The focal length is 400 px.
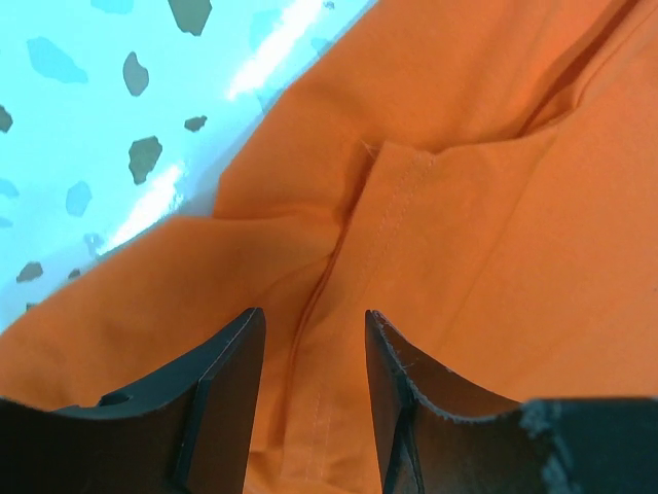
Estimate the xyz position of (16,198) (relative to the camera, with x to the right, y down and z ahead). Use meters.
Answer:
(-0.118, -0.019, 0.147)

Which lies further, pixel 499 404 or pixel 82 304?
pixel 82 304

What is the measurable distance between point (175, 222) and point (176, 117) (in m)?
0.041

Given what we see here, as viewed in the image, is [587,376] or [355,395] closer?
[355,395]

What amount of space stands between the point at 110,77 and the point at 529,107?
16.6 centimetres

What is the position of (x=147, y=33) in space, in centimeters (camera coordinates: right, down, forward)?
(-6.6, -7.6, 14.0)

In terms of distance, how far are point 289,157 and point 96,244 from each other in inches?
3.31

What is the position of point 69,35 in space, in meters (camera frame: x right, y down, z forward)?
(-0.091, -0.073, 0.136)

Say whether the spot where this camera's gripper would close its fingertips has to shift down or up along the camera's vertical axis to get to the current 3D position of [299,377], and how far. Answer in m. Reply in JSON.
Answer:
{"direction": "down", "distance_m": 0.031}

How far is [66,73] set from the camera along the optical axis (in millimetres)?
139

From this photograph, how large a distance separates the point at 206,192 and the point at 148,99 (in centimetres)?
3.9

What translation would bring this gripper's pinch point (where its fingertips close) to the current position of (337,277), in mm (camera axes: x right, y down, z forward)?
(9, -13, 16)

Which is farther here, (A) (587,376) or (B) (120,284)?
(A) (587,376)

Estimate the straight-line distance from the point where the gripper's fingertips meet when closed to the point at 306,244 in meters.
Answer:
0.028

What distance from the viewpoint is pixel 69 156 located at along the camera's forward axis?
146 mm

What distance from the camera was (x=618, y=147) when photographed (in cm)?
18.8

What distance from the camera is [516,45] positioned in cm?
16.2

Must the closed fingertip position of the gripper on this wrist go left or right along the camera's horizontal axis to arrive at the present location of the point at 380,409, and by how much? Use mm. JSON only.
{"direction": "right", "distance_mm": 20}

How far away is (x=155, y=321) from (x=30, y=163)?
0.242ft

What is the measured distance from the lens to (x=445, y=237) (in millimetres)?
166

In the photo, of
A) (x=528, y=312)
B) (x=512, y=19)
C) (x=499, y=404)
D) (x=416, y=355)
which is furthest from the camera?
(x=528, y=312)

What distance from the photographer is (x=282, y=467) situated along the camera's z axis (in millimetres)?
177

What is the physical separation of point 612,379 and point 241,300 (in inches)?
8.70

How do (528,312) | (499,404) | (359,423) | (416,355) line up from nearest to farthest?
(499,404)
(416,355)
(359,423)
(528,312)

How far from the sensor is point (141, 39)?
0.459 feet

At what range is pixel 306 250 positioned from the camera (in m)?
0.157

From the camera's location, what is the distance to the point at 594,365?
227 millimetres
